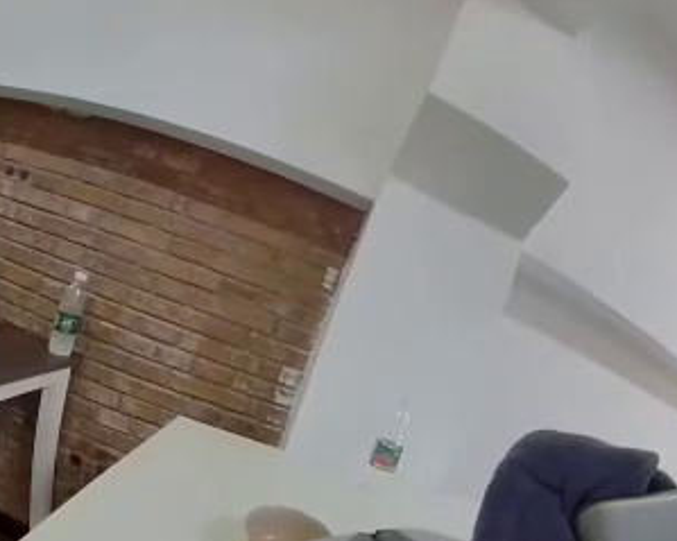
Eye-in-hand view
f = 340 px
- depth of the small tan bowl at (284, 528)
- 345 millimetres
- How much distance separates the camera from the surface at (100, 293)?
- 848 millimetres
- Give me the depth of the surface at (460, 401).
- 762 millimetres
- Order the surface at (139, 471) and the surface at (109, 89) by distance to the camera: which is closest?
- the surface at (139, 471)
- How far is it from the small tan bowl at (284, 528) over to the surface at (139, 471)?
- 233 millimetres
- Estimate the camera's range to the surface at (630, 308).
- 920 millimetres
